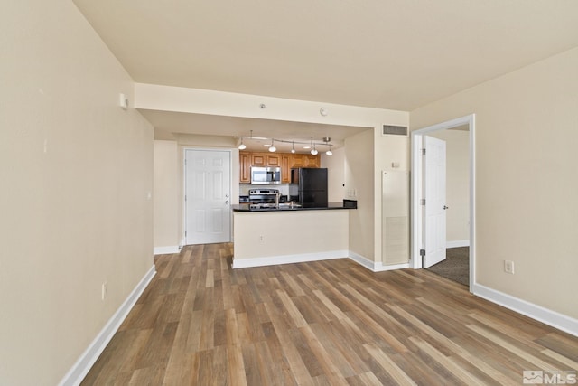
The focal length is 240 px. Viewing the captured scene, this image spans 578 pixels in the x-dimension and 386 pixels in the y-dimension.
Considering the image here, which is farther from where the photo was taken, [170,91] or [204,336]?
[170,91]

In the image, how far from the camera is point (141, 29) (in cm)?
187

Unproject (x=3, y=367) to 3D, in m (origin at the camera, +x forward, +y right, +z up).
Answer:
(1.02, -1.21, -0.74)

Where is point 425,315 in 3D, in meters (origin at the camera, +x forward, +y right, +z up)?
(2.40, 1.36, -1.22)

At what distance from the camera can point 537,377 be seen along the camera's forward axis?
1.61m

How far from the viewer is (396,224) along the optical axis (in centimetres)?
385

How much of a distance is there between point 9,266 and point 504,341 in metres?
3.27

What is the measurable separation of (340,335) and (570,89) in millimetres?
2937

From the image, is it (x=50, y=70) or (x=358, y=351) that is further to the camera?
(x=358, y=351)

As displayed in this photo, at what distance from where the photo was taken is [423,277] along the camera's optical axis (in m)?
3.46

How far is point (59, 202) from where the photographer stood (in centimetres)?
144

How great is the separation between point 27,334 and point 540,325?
3.74 meters

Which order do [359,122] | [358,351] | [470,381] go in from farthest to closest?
[359,122] → [358,351] → [470,381]

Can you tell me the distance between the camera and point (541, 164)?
231 centimetres

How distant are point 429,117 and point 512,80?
105cm

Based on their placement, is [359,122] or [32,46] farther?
[359,122]

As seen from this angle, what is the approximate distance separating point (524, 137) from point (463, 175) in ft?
10.5

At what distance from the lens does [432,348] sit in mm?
1908

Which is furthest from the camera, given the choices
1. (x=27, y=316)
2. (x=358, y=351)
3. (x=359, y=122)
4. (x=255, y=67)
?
(x=359, y=122)

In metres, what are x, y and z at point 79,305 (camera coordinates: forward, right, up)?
(1.63, -1.41, -0.75)

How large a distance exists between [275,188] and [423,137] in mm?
4359

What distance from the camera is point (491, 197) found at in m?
2.73

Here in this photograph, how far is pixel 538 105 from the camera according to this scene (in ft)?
7.63
